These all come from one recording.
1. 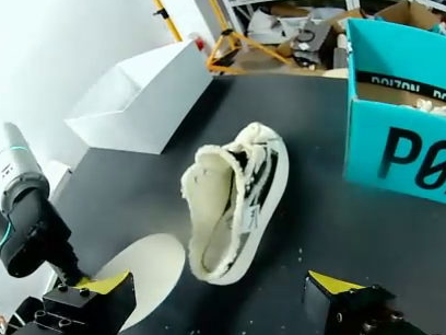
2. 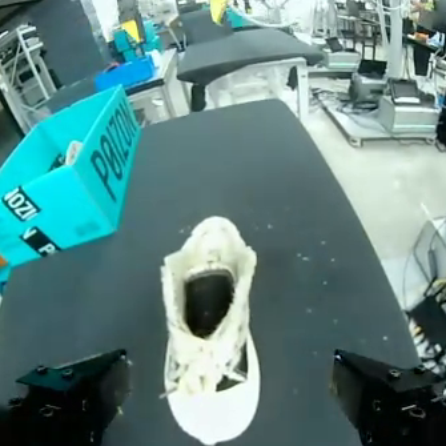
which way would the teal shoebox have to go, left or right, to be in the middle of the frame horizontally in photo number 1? left
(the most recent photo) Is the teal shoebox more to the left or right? left
